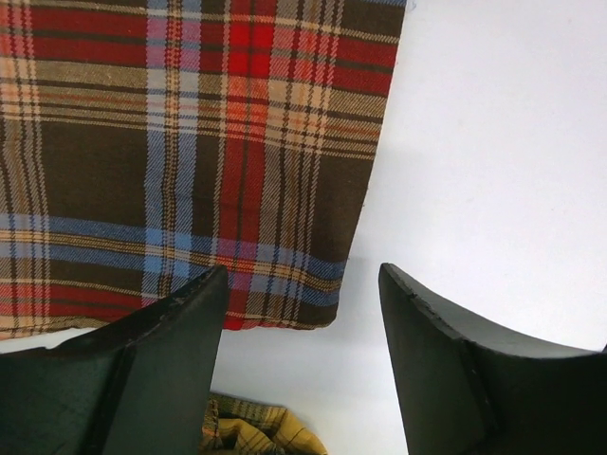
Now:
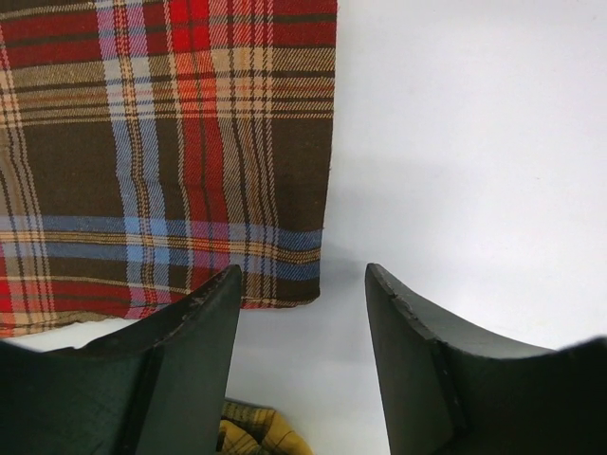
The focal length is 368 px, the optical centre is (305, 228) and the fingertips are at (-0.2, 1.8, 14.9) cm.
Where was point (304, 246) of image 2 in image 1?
[333, 275]
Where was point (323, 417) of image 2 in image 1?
[342, 419]
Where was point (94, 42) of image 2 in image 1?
[140, 48]
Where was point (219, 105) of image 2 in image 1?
[268, 133]
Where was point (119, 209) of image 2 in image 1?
[141, 218]
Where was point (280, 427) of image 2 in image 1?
[292, 425]
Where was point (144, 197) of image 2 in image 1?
[171, 210]
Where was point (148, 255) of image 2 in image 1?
[167, 267]
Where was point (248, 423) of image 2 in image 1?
[260, 420]
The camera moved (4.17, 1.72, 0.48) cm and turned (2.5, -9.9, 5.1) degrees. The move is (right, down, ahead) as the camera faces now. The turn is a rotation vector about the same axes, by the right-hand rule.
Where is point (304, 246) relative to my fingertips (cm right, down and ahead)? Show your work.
In image 1: (333, 275)
Lens distortion: small
Corrected for the turn = (333, 275) rotated by (-2.5, 9.9, -5.1) degrees = (404, 287)
Shift in x = 404 - 304 = 100 px
Pixels from centre = 404 - 305 = 99 px
Depth = (focal length * move right - pixels from centre * move ahead) / shift = (368 * 4.17 - 99 * 0.48) / 100 = (1534.56 - 47.52) / 100 = 1487.04 / 100 = 14.9 cm
Right of the camera = (x - centre x) * depth / focal length = (304 - 305) * 14.9 / 368 = 0.0 cm
Down from the camera = (y - centre y) * depth / focal length = (246 - 228) * 14.9 / 368 = 0.7 cm
Offset = (right, down, depth) - fingertips = (0.0, 0.7, 14.9) - (-0.2, 1.8, 14.9) = (0.2, -1.1, 0.0) cm
If I closed now, would that point be between the fingertips? maybe
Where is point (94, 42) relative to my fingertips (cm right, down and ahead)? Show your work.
In image 1: (140, 48)
Lens distortion: small
Corrected for the turn = (140, 48) rotated by (-2.5, 9.9, -5.1) degrees = (201, 89)
Shift in x = 201 - 94 = 107 px
Pixels from centre = 201 - 305 = -104 px
Depth = (focal length * move right - pixels from centre * move ahead) / shift = (368 * 4.17 - (-104) * 0.48) / 107 = (1534.56 - (-49.92)) / 107 = 1584.48 / 107 = 14.8 cm
Right of the camera ≈ -8.6 cm
Down from the camera ≈ -7.6 cm
Offset = (right, down, depth) - fingertips = (-8.6, -7.6, 14.8) - (-0.2, 1.8, 14.9) = (-8.4, -9.4, -0.1) cm
If I closed now, would that point be between the fingertips? no
